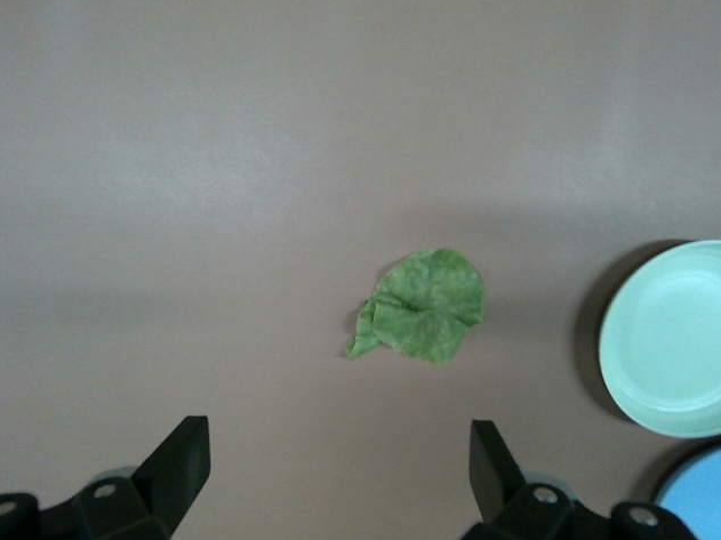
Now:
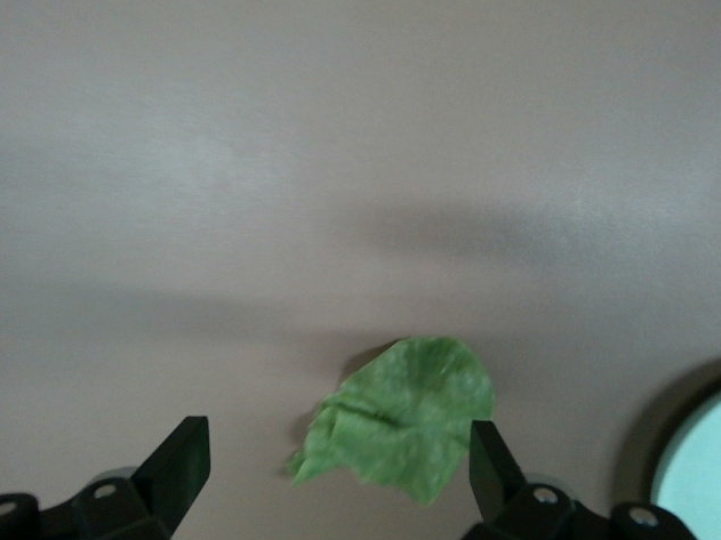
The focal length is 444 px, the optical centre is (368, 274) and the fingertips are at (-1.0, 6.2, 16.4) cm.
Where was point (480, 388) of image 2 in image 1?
[471, 280]
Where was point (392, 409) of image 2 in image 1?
[412, 300]
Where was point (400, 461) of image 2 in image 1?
[421, 336]
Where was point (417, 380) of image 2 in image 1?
[427, 278]
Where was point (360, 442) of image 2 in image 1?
[393, 323]
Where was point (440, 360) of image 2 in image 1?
[441, 263]
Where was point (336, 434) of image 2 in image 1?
[376, 319]
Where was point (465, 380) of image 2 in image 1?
[460, 275]
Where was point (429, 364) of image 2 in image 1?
[433, 267]
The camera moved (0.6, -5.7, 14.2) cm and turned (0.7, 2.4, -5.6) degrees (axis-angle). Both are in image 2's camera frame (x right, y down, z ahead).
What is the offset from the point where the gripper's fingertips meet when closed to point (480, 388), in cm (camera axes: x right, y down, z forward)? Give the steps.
Same point in image 1: (471, 280)
Lens distortion: small
With the camera's turn undone = (471, 280) rotated by (-0.7, -2.4, 5.6) degrees = (450, 294)
Disparity in y = 294 - 388 = -94 px
Pixels from centre = 294 - 274 = 20 px
Depth = (focal length * move down - pixels from centre * move ahead) / disparity = (444 * (-5.7) - 20 * 14.2) / (-94) = (-2530.8 - 284) / (-94) = -2814.8 / (-94) = 29.9 cm
Right of the camera = (x - centre x) * depth / focal length = (480 - 368) * 29.9 / 444 = 7.5 cm
Down from the camera = (y - centre y) * depth / focal length = (388 - 274) * 29.9 / 444 = 7.7 cm
From the fingertips = (right, down, depth) - fingertips = (7.5, 7.7, 29.9) - (-1.0, 6.2, 16.4) = (8.5, 1.5, 13.5) cm
Would the fingertips close on that exact spot? no
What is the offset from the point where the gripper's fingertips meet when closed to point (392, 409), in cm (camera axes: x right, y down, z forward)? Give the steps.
Same point in image 1: (412, 300)
Lens distortion: small
With the camera's turn undone = (412, 300) rotated by (-0.7, -2.4, 5.6) degrees = (390, 309)
Disparity in y = 309 - 409 = -100 px
Pixels from centre = 309 - 274 = 35 px
Depth = (focal length * move down - pixels from centre * move ahead) / disparity = (444 * (-5.7) - 35 * 14.2) / (-100) = (-2530.8 - 497) / (-100) = -3027.8 / (-100) = 30.3 cm
Right of the camera = (x - centre x) * depth / focal length = (392 - 368) * 30.3 / 444 = 1.6 cm
Down from the camera = (y - centre y) * depth / focal length = (409 - 274) * 30.3 / 444 = 9.2 cm
From the fingertips = (right, down, depth) - fingertips = (1.6, 9.2, 30.3) - (-1.0, 6.2, 16.4) = (2.6, 3.0, 13.9) cm
Would the fingertips close on that exact spot? no
